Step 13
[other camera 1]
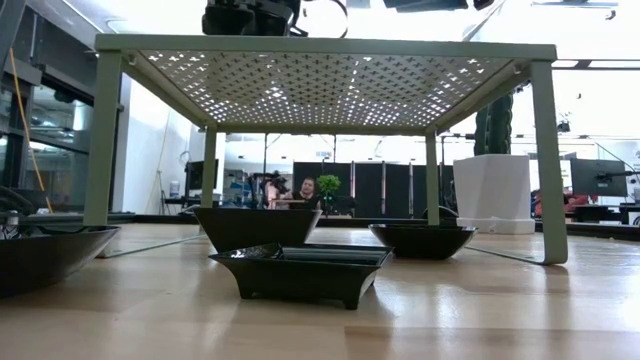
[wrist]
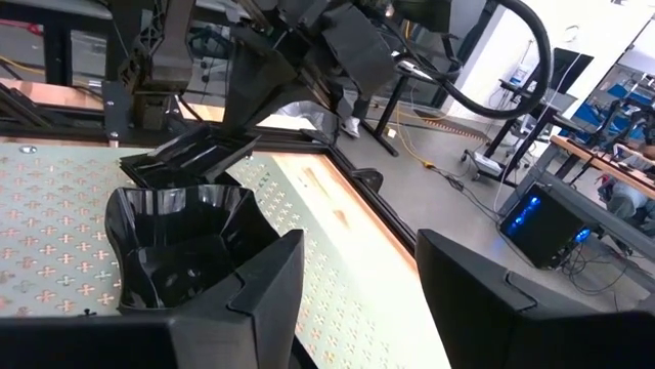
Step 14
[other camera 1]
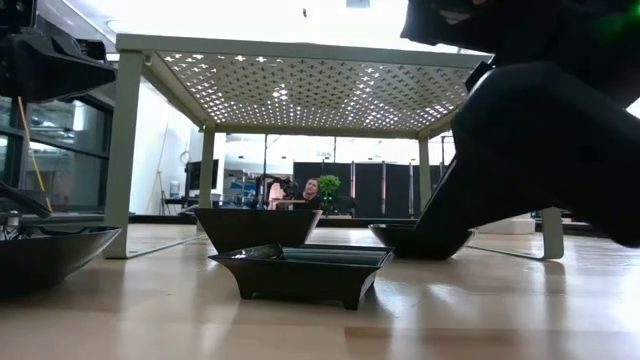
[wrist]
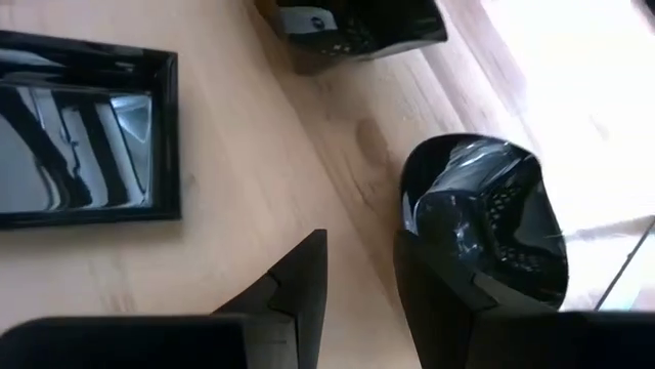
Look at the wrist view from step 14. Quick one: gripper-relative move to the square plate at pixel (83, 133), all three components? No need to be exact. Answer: left 9 centimetres, up 3 centimetres, forward 1 centimetre
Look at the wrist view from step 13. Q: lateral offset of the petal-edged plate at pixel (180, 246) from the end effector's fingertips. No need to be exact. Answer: left 11 centimetres
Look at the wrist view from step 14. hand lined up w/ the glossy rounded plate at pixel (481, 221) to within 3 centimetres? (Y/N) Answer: N
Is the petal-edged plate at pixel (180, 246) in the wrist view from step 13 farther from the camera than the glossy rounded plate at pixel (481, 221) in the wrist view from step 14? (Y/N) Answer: Y
